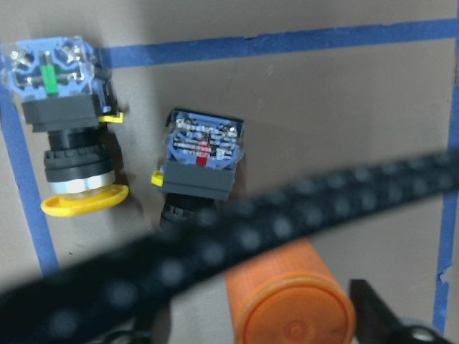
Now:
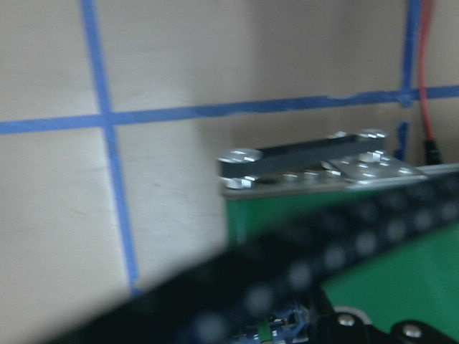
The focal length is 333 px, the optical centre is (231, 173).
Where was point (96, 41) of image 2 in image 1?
out of view
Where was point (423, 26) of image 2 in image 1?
out of view
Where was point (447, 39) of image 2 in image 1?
out of view
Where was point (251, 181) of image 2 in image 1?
out of view
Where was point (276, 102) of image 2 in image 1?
out of view
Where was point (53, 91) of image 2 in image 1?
out of view
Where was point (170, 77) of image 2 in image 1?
out of view
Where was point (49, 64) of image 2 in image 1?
out of view
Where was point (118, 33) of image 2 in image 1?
out of view
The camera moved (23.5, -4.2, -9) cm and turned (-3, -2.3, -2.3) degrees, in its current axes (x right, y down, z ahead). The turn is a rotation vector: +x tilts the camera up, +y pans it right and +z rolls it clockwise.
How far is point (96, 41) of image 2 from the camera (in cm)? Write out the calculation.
In image 1: out of view, so can't triangulate
Depth by eye ~ 24.3 cm
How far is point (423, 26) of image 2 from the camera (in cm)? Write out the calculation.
In image 1: out of view, so can't triangulate
Depth by eye ~ 25.5 cm
